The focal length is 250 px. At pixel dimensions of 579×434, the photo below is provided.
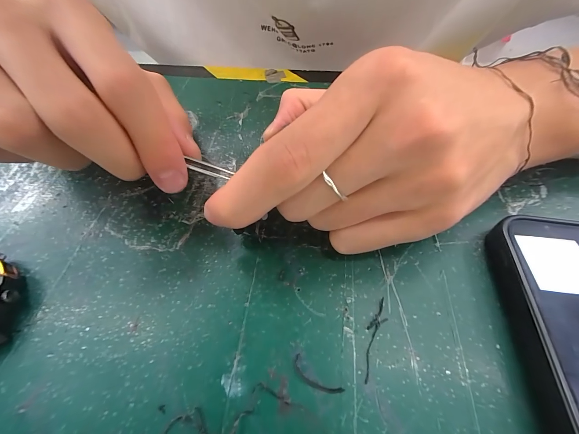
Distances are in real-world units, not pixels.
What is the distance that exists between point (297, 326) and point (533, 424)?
3.24 inches

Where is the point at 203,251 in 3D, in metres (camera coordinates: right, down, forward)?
(-0.042, 0.017, 0.120)

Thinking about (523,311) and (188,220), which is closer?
(523,311)

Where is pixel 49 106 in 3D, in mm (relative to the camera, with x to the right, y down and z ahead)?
(-80, -37, 83)

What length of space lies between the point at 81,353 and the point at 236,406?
0.065 meters

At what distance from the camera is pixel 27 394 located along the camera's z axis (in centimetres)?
9.0

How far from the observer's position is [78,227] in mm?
130

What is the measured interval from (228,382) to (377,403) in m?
0.053

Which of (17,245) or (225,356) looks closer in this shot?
(225,356)

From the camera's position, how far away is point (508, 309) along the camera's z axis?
0.324ft

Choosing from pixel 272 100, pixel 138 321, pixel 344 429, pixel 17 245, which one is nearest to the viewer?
pixel 344 429

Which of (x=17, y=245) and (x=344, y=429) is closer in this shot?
(x=344, y=429)

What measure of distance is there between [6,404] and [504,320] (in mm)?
187

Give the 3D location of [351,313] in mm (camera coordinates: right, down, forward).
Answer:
(25, 40, 102)

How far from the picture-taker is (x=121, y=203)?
5.42 inches

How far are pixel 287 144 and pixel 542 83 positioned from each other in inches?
5.07

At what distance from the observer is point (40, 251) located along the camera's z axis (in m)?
0.124

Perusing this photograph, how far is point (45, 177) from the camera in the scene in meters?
0.150

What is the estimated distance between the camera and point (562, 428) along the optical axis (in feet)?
0.242

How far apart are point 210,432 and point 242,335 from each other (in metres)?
0.030

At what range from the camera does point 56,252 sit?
12.2cm

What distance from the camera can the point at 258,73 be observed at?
0.213 meters

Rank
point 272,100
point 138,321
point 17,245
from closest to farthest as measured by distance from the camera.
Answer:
point 138,321
point 17,245
point 272,100
